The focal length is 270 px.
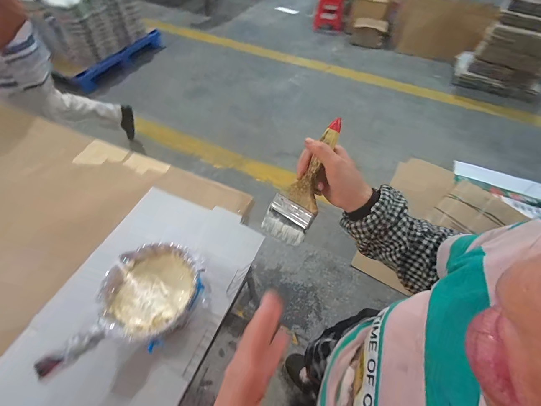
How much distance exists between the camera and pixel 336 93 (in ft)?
6.930

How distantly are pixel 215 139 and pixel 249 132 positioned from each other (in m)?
0.296

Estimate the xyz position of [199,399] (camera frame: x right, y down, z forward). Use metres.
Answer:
(-0.270, 0.748, 1.023)

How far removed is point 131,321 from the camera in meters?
0.528

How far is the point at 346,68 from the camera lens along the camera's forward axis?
2271mm

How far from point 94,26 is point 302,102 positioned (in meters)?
1.556

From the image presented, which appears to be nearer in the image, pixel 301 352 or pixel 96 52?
pixel 301 352

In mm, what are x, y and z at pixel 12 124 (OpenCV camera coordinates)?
(-912, -279, 957)

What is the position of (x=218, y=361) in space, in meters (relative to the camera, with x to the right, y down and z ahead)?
(-0.217, 0.655, 1.117)

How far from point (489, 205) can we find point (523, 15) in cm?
141.9

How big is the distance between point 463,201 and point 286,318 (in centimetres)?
109.9

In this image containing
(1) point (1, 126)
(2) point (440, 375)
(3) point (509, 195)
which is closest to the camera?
(2) point (440, 375)

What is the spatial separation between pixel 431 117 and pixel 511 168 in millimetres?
615

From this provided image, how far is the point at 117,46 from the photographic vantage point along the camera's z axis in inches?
81.23

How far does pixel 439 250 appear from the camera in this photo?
14.89 inches

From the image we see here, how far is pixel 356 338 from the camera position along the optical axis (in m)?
0.471

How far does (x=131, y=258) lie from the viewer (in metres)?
0.566

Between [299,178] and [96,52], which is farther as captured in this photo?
[96,52]

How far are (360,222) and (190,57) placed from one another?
2300mm

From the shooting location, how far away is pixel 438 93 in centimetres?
209.3

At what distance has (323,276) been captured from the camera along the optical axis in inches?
51.55

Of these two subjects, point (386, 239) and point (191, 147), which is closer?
point (386, 239)

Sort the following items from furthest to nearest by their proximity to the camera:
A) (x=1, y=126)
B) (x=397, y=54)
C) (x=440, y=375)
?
(x=397, y=54) > (x=1, y=126) > (x=440, y=375)
